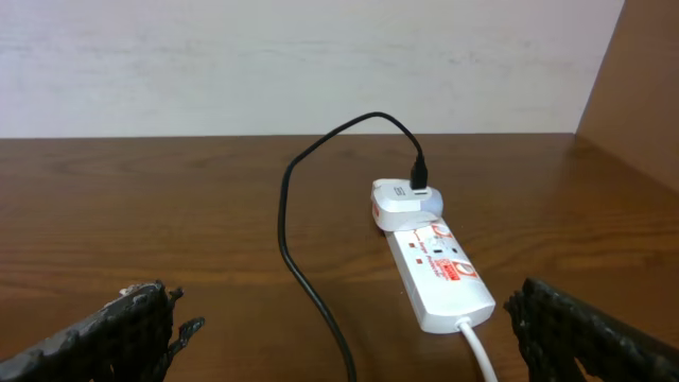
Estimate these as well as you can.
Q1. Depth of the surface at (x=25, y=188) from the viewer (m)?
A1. 0.444

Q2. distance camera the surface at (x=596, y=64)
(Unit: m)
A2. 0.611

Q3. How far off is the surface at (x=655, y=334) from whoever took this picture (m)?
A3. 0.287

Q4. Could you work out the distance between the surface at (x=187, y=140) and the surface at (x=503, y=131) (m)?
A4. 0.583

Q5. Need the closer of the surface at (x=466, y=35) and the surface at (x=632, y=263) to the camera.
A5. surface at (x=632, y=263)

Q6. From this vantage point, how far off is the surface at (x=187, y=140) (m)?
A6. 0.586

